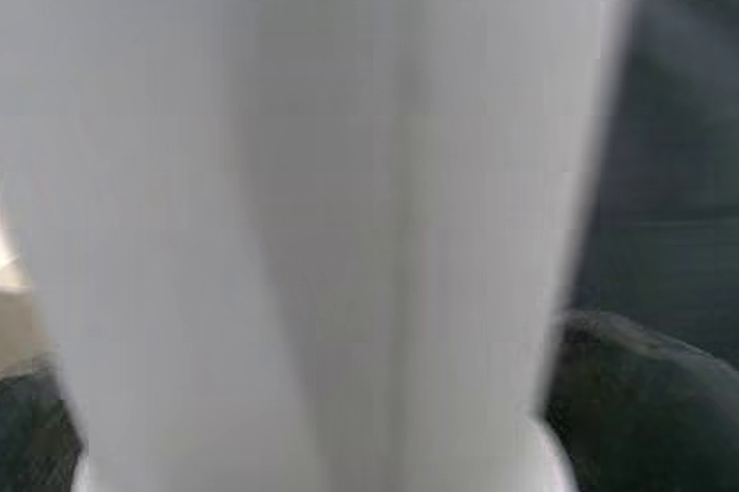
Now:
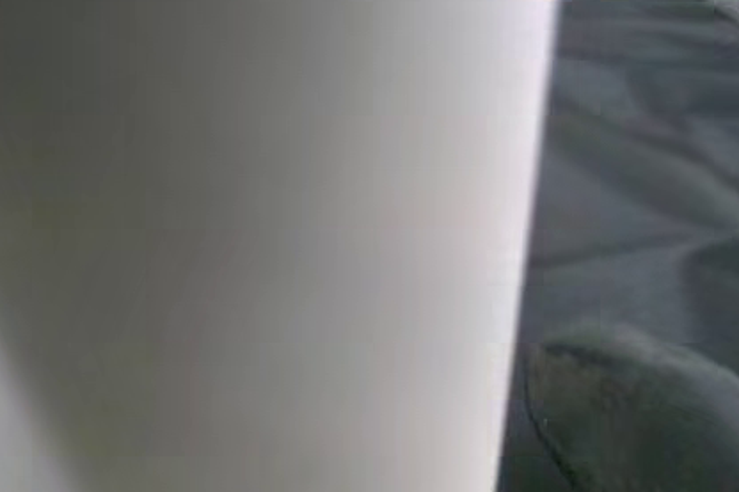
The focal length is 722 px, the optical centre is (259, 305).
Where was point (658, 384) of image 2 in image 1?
on the gripper
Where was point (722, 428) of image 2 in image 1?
on the gripper
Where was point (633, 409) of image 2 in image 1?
on the gripper
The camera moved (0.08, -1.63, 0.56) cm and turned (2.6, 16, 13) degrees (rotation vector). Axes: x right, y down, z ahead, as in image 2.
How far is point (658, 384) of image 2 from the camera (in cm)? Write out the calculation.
Match in image 1: it moves with the camera, so can't triangulate
Estimated depth ≈ 7.5 cm
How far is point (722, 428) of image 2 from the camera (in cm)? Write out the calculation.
Match in image 1: it moves with the camera, so can't triangulate
Estimated depth ≈ 7.0 cm
